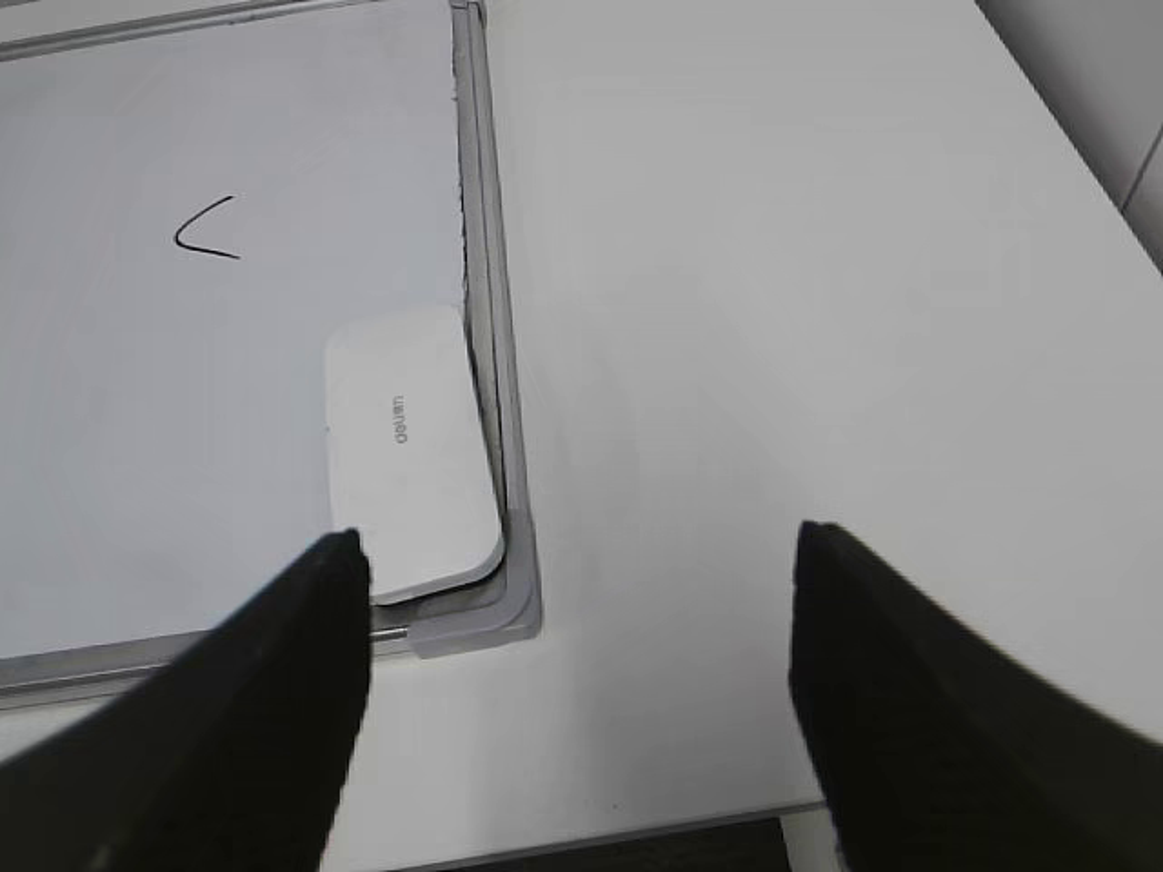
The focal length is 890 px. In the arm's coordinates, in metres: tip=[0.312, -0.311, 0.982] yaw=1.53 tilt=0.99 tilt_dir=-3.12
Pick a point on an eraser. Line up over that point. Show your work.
Eraser: at (409, 449)
Where the gripper would land: (618, 807)
Error right in the picture ≈ -0.074 m
Error up in the picture ≈ 0.122 m
Picture right, in the arm's axes = (cos(yaw), sin(yaw)) = (cos(1.53), sin(1.53)) = (0.041, 0.999)
Picture up, in the arm's axes = (-sin(yaw), cos(yaw)) = (-0.999, 0.041)
Move = error right * picture right + error up * picture up = -0.074 * (0.041, 0.999) + 0.122 * (-0.999, 0.041) = (-0.125, -0.069) m
New position = tip + move = (0.312, -0.311) + (-0.125, -0.069) = (0.187, -0.380) m
Length of the move = sqrt((-0.125)^2 + (-0.069)^2) = 0.143 m
Already lined up (within 0.02 m)? 0.143 >= 0.02, so no
